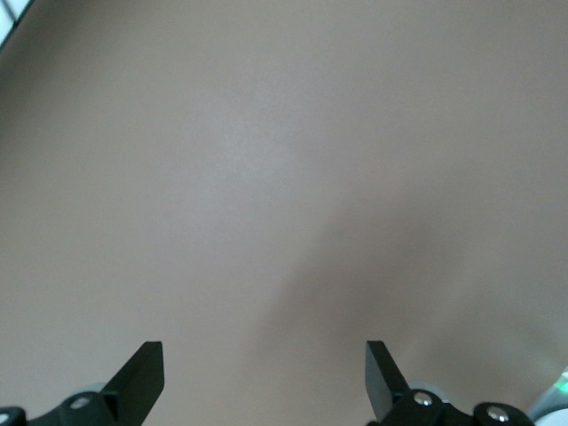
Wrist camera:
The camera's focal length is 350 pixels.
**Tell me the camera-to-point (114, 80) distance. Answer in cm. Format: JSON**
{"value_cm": 46.3}

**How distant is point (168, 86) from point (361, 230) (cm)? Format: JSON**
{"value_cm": 32.7}

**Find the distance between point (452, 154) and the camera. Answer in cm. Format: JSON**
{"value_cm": 46.2}

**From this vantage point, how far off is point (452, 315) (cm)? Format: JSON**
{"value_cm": 47.7}

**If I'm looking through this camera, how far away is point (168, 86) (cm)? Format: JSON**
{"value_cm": 46.2}

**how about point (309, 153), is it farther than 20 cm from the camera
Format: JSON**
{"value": true}

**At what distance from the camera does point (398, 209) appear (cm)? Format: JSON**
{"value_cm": 46.8}

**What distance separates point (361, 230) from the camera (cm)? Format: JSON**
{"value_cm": 47.1}

